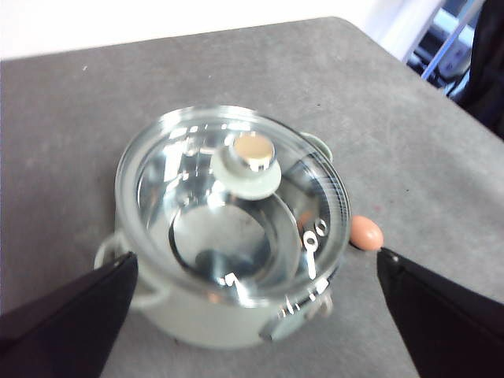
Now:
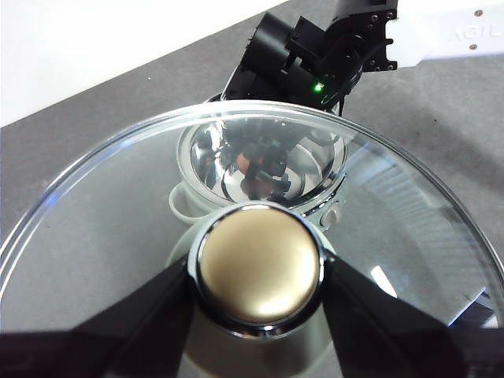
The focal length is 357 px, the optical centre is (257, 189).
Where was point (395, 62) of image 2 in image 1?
moved
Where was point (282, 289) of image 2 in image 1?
moved
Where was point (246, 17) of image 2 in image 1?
[215, 29]
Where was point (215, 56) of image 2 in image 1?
[174, 62]
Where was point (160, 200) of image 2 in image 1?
[71, 238]
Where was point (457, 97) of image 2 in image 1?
[428, 169]
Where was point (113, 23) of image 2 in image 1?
out of view
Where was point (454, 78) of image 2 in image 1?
[424, 148]
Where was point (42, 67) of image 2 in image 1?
out of view
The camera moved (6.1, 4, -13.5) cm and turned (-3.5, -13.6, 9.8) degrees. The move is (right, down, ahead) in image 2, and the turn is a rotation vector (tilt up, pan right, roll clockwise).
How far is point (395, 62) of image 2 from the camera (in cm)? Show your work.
Same point in image 1: it moved, so can't triangulate
Estimated depth ≈ 30.2 cm
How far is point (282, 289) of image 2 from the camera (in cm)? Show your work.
Same point in image 1: it moved, so can't triangulate
Estimated depth ≈ 10.2 cm
